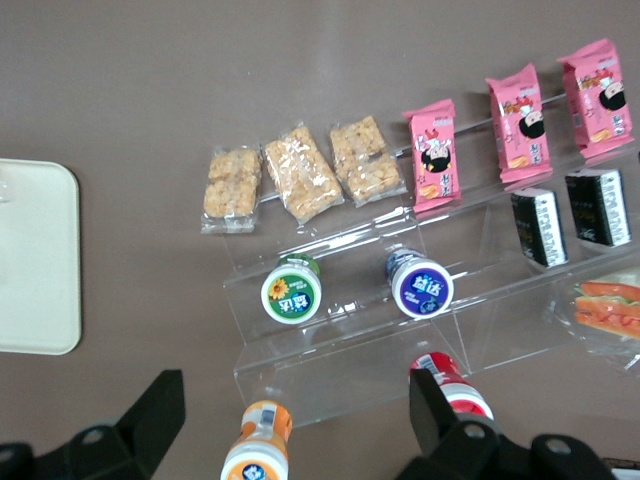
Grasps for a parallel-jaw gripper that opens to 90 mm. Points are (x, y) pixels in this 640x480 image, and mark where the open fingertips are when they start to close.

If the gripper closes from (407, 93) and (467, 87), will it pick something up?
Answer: No

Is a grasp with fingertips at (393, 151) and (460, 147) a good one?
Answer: Yes

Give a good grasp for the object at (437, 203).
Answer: [[392, 165], [462, 146]]

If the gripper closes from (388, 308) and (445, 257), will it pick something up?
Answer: Yes

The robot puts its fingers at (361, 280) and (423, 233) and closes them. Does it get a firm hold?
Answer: No

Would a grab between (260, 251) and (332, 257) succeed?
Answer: No

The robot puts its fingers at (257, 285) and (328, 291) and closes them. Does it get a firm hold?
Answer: Yes

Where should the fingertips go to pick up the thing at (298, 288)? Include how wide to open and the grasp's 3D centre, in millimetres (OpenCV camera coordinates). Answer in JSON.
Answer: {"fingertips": [[256, 275], [330, 299]], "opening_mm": 76, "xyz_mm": [-31, 46, 384]}

